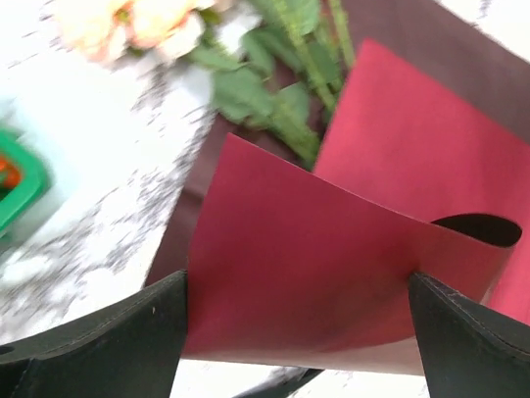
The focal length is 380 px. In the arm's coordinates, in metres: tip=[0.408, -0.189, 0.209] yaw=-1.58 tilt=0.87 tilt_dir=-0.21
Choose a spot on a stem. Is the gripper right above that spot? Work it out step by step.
Stem: at (338, 13)
Where the gripper would land: (299, 279)
Gap right in the image ≈ 0.057 m
Gap up in the image ≈ 0.182 m
Image right, in the arm's axes = (cos(yaw), sin(yaw)) = (cos(-1.58), sin(-1.58)) = (-0.009, -1.000)
Image up, in the arm's axes = (-sin(yaw), cos(yaw)) = (1.000, -0.009)
Move = gap right · image right + gap up · image up = 0.057 · (-0.009, -1.000) + 0.182 · (1.000, -0.009) = (0.181, -0.059) m
Target = tip + move = (0.408, -0.189) + (0.181, -0.059) = (0.589, -0.248) m
Distance to move = √(0.181² + (-0.059)²) = 0.190 m
Lined up (within 0.02 m)? 0.190 ≥ 0.02, so no
